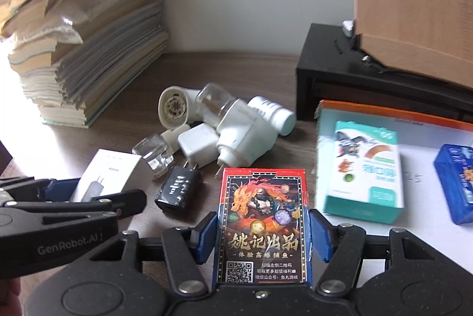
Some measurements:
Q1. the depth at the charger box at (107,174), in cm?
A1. 16.2 cm

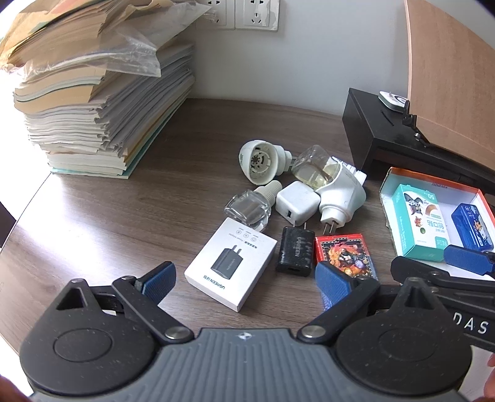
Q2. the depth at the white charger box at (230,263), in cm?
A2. 20.7 cm

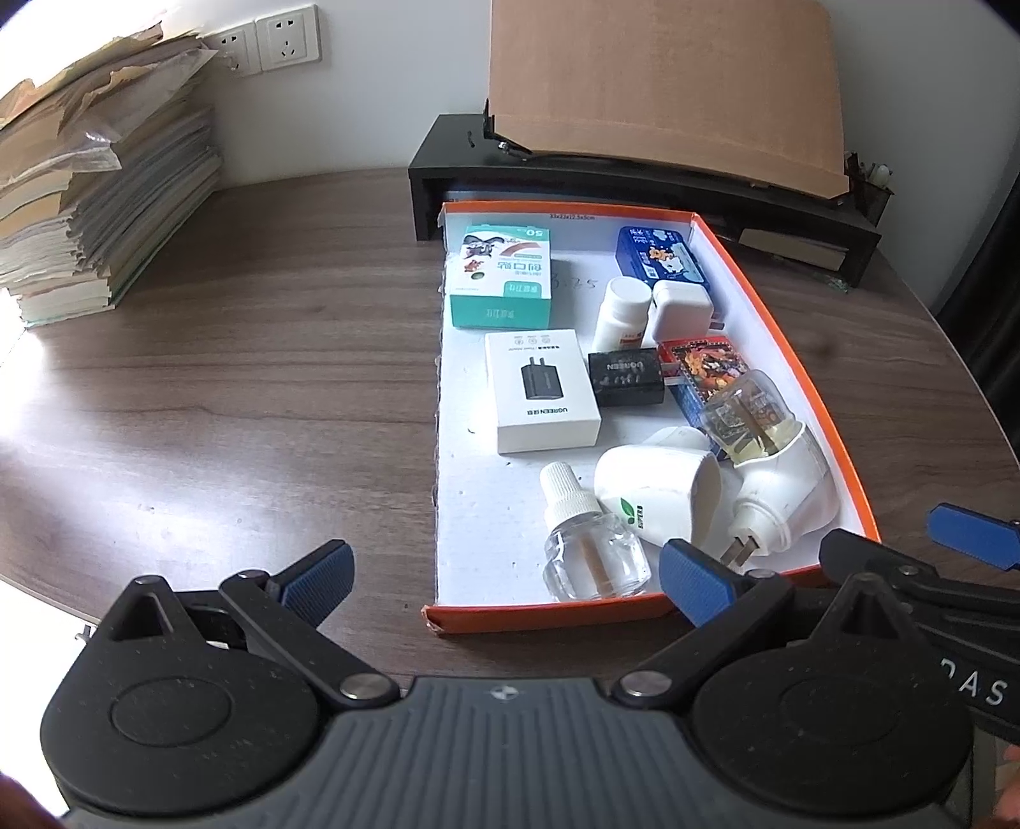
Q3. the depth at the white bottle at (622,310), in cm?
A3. 27.8 cm

